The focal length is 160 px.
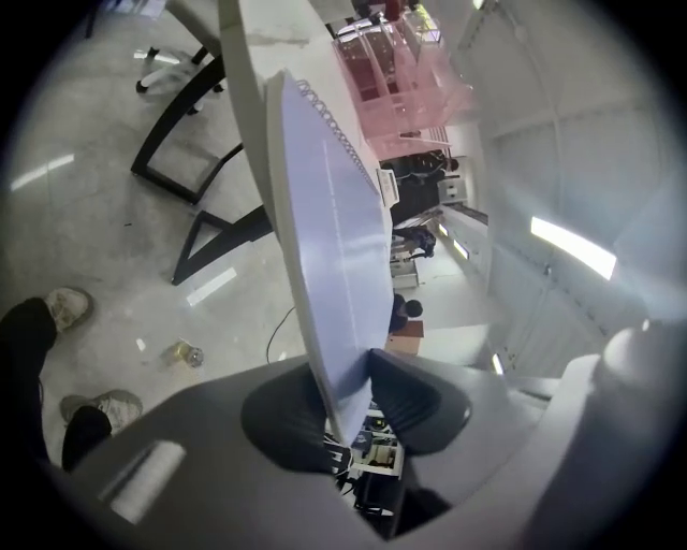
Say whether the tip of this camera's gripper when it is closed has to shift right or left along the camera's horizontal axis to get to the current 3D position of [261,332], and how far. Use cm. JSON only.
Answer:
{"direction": "left", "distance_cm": 50.3}

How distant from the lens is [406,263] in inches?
171.36

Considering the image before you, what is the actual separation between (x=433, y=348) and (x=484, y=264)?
2422 mm

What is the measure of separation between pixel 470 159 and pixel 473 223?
529.3 centimetres

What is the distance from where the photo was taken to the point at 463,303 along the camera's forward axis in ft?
10.32

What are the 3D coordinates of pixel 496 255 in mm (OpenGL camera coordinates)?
(3065, 395, -2626)

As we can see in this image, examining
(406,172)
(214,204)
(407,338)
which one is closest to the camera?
(214,204)

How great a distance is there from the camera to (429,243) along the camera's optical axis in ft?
11.84

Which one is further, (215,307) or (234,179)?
(234,179)

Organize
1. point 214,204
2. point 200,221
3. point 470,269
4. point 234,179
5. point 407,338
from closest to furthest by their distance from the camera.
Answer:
point 200,221 < point 214,204 < point 234,179 < point 407,338 < point 470,269

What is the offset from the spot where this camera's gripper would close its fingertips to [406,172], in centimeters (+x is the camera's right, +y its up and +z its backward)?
(71.1, 129.4, -161.0)

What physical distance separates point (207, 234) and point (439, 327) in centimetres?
361.7

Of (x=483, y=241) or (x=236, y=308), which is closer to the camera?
(x=236, y=308)

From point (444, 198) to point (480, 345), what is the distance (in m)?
7.61

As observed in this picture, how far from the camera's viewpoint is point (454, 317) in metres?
2.95

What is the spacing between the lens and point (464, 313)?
293.5 cm

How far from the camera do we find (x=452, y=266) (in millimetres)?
4282

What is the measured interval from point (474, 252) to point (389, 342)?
3435mm

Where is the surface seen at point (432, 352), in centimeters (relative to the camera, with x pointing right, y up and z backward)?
(193.9, -179.6, -324.9)

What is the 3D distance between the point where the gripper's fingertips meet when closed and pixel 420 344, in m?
3.77

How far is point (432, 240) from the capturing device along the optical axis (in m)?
3.60

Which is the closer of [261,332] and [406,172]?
[261,332]

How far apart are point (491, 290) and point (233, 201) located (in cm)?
459.7

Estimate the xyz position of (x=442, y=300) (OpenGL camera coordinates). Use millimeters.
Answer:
(2222, -602, -3430)

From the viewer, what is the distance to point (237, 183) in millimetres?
831

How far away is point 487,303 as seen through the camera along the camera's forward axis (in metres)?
2.87

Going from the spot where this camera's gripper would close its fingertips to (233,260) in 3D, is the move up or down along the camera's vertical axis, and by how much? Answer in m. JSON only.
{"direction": "up", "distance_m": 0.125}
